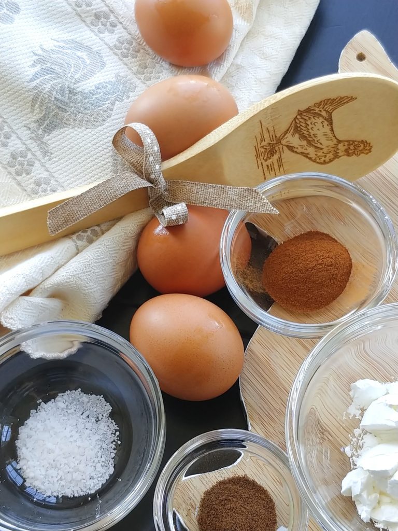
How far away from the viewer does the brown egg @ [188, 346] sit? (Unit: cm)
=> Approximately 39.5 centimetres.
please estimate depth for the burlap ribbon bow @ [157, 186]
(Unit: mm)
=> The burlap ribbon bow @ [157, 186] sits about 416 millimetres away.
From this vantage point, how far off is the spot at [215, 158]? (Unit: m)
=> Its depth is about 0.415 metres.
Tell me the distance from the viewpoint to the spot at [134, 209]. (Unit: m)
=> Approximately 0.433 metres.
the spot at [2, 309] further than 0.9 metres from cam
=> No
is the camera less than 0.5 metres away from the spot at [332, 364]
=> Yes
